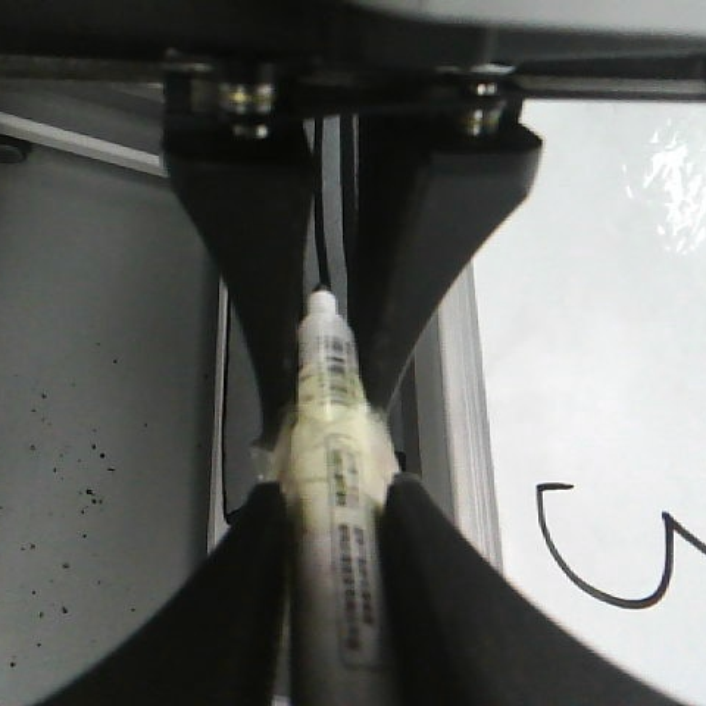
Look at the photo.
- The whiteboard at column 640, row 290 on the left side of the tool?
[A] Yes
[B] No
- [B]
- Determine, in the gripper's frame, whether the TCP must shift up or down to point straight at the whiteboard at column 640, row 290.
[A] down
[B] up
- [A]
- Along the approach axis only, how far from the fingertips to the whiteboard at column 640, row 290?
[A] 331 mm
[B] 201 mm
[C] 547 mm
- [B]
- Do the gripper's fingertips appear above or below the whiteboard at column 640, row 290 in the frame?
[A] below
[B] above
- [A]
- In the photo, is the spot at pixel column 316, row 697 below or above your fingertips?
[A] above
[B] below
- [B]
